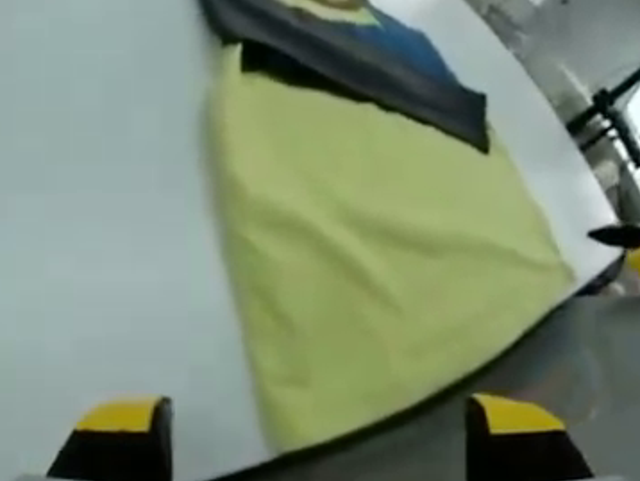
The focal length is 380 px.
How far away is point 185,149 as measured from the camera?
186mm

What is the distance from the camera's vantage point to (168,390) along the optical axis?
13.0 cm

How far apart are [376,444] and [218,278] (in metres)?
0.115

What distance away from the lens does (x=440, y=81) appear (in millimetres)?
386

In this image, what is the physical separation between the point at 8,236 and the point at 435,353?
225 millimetres

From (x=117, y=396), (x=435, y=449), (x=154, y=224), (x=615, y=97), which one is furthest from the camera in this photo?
(x=615, y=97)

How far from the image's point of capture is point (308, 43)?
27.9 centimetres

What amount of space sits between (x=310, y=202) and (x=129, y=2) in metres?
0.212

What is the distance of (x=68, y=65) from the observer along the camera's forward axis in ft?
0.558

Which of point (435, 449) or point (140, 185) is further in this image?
point (435, 449)

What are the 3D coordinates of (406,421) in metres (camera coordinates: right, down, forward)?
(0.049, 0.101, 0.193)

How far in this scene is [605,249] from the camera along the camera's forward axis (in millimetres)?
496

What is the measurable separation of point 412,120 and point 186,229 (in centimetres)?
23.2

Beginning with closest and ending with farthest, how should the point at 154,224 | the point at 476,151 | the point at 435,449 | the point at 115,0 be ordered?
the point at 154,224 < the point at 435,449 < the point at 115,0 < the point at 476,151

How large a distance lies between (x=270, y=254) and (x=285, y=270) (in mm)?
10

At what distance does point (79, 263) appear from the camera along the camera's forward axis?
13.3 centimetres

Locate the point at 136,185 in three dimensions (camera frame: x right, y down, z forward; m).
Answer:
(-0.086, -0.026, 0.163)

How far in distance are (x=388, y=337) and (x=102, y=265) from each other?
14.3cm

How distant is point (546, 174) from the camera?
469mm

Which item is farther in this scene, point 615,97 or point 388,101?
point 615,97

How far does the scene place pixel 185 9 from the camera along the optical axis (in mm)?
244

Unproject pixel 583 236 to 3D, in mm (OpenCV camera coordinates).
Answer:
(378, -5, 450)

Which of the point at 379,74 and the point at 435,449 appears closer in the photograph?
the point at 435,449
